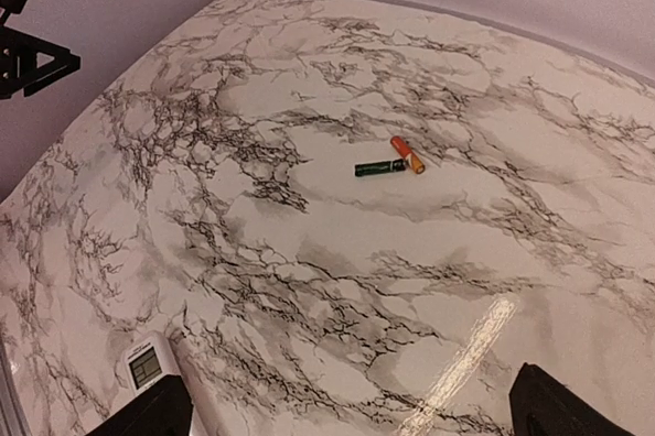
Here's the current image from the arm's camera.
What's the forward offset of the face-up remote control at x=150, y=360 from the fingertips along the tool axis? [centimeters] About 11.6 cm.
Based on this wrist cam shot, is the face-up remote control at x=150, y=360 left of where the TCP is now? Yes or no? Yes.
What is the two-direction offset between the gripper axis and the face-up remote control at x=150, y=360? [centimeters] 15.6 cm left, 13.7 cm down.
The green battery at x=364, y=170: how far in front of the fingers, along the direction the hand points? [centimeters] About 24.6 cm.
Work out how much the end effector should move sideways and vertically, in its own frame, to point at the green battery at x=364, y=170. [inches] 0.6 in right, 1.2 in down.
